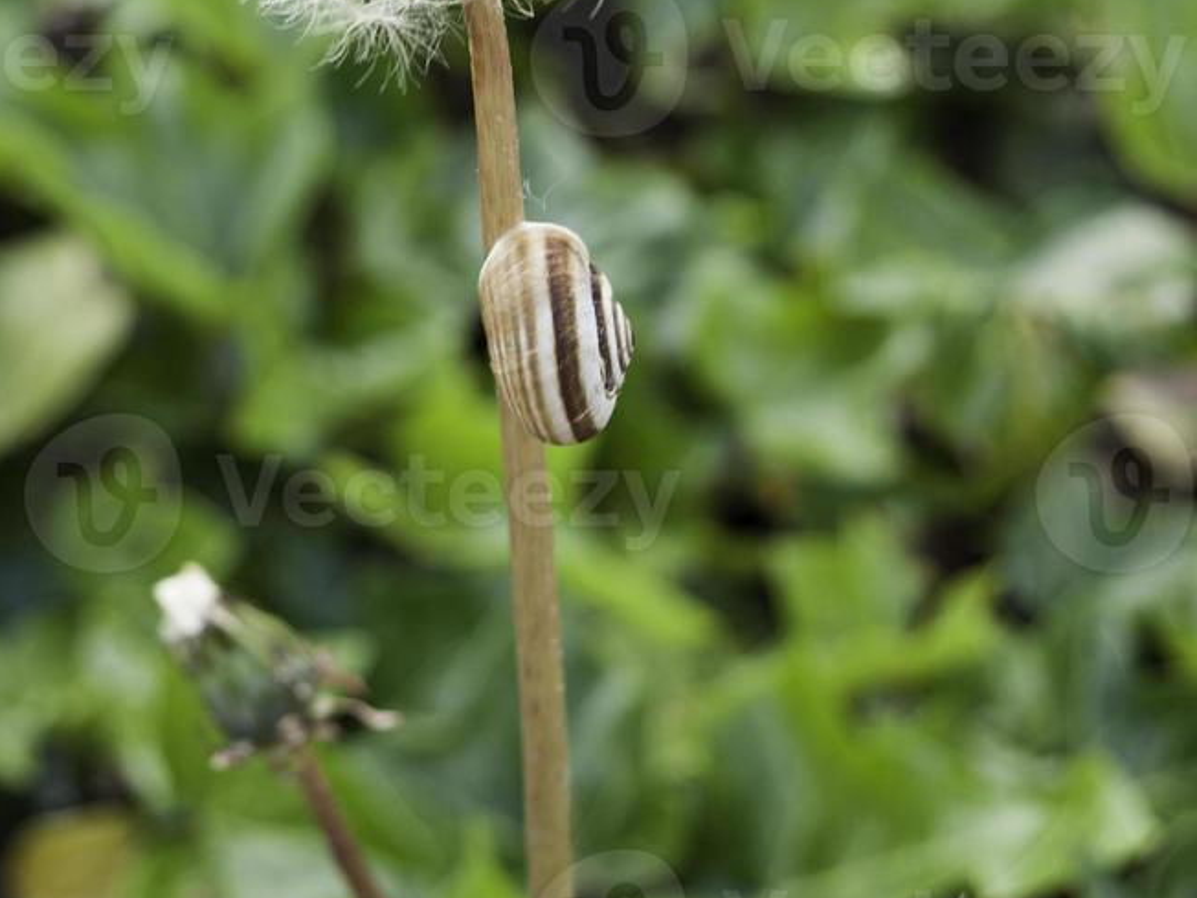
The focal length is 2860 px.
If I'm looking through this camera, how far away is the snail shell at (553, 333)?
18.3 cm
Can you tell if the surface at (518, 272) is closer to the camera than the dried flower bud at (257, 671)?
yep
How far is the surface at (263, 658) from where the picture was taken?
22.4 cm
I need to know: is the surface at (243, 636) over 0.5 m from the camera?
nope
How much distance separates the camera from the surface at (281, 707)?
22.5 cm
